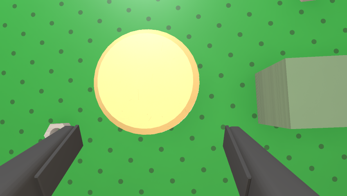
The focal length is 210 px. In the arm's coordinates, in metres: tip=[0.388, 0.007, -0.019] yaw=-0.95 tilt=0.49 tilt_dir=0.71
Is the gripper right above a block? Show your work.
Block: at (303, 93)
Going straight down, the gripper lands at: (158, 130)
Offset right in the picture: about 0.112 m
Offset up in the picture: about 0.027 m
Picture right, in the arm's axes = (cos(yaw), sin(yaw)) = (cos(-0.95), sin(-0.95)) = (0.582, -0.813)
Picture up, in the arm's axes = (-sin(yaw), cos(yaw)) = (0.813, 0.582)
Move = offset right * picture right + offset up * picture up = 0.112 * (0.582, -0.813) + 0.027 * (0.813, 0.582) = (0.087, -0.075) m
New position = tip + move = (0.388, 0.007) + (0.087, -0.075) = (0.475, -0.068) m
Length of the move = sqrt(0.087^2 + (-0.075)^2) = 0.115 m
Lined up (within 0.02 m)? 0.115 >= 0.02, so no
